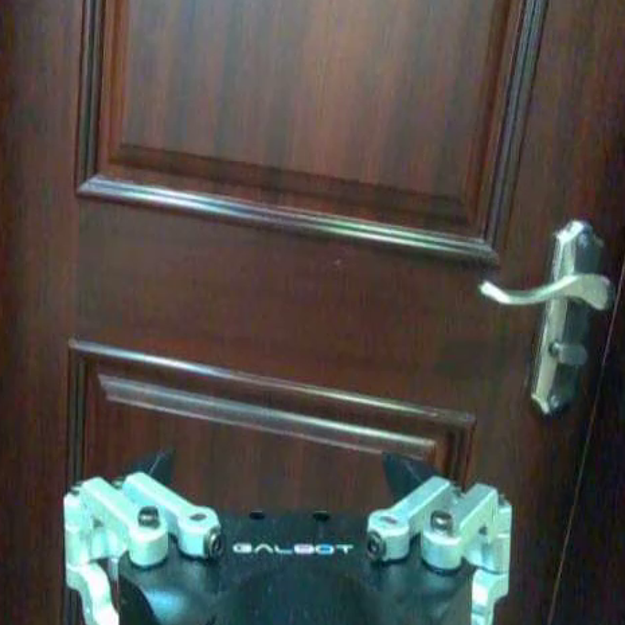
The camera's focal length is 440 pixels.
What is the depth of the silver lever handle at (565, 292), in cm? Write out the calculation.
True size ≈ 11.7 cm
Edge pixels: (481, 292), (612, 292)
Size in the image = 612 - 481 = 131 px
Depth = focal length · true size / size in the image = 440 · 11.7 / 131 = 39.3 cm
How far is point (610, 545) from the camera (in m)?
0.419
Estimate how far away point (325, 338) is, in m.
0.479
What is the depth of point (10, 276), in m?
0.497
